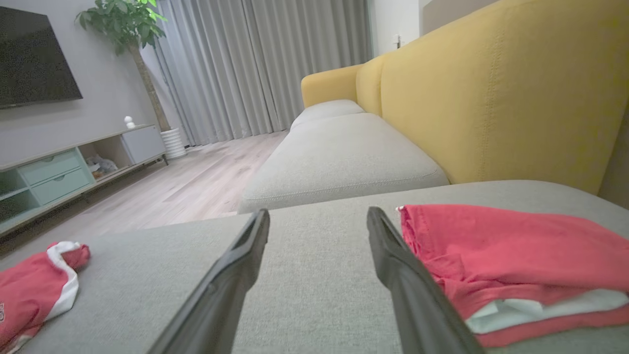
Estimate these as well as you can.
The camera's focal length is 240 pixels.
1. Estimate how far from the lens the spot at (567, 251) is.
A) 7.5 in
B) 4.3 in
C) 2.5 in
D) 13.0 in
A
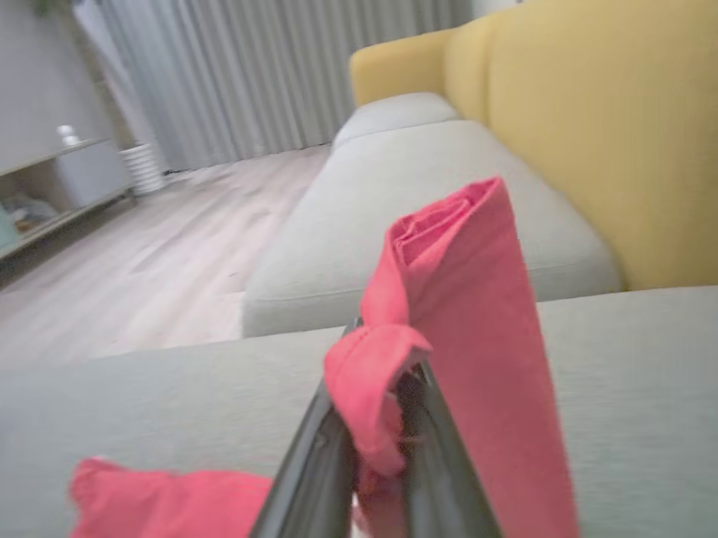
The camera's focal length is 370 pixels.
2. Estimate how far from the lens the spot at (161, 179) is.
A) 76.6 in
B) 122.9 in
B
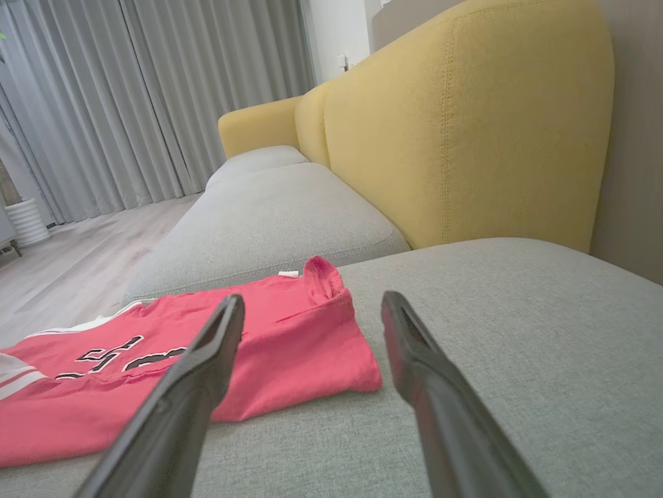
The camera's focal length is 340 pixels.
3. Estimate how far from the lens the spot at (3, 388) is.
A) 3.9 in
B) 6.1 in
C) 9.6 in
C
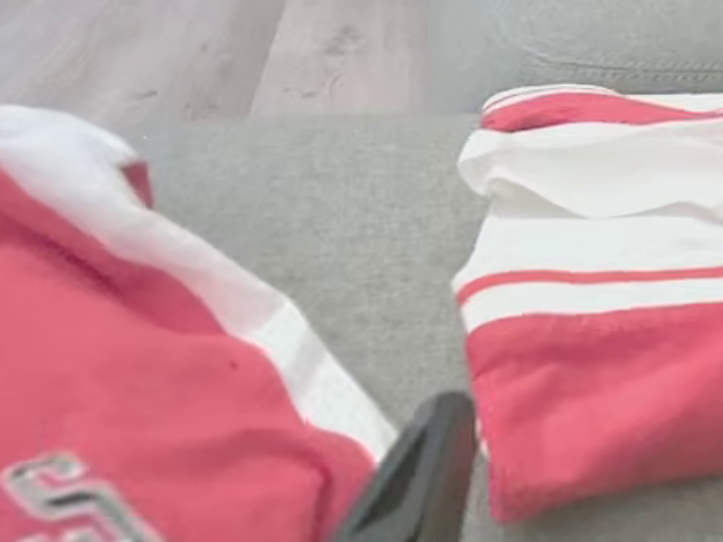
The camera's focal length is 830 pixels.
4. Estimate how far from the lens the spot at (477, 215) is.
A) 5.6 in
B) 1.7 in
C) 3.1 in
D) 10.1 in
D
